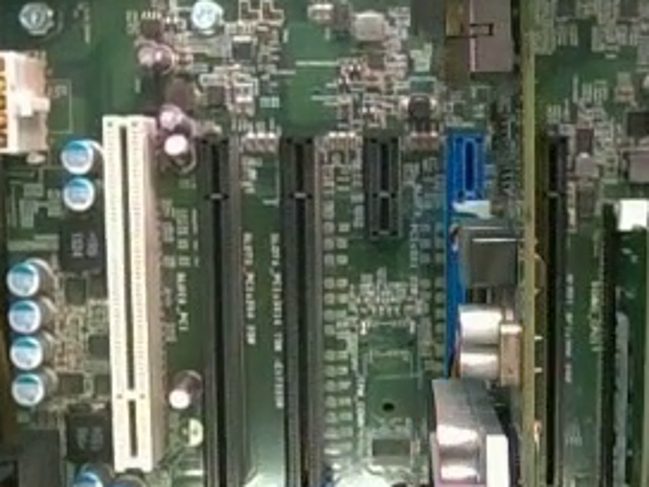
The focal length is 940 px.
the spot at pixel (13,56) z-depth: 219 millimetres
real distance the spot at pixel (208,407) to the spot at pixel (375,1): 110 millimetres
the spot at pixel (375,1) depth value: 233 millimetres
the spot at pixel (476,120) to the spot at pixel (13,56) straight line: 109 millimetres
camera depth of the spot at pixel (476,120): 233 millimetres
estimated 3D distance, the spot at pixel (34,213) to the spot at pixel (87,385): 45 millimetres
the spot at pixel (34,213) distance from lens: 243 millimetres
